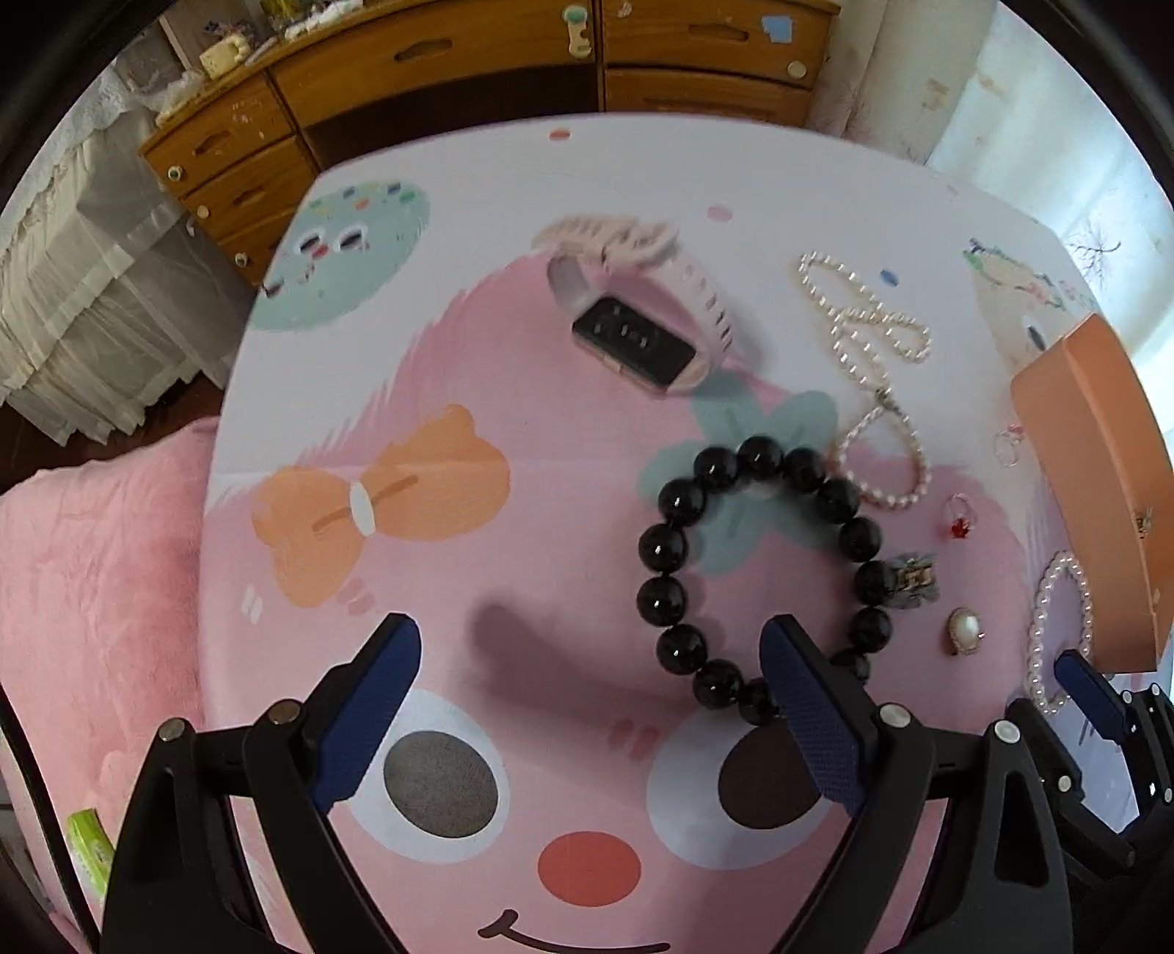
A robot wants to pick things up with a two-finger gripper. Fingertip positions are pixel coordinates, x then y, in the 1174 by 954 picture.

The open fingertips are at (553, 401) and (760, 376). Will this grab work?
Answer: No

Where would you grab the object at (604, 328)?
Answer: [[534, 252], [740, 376]]

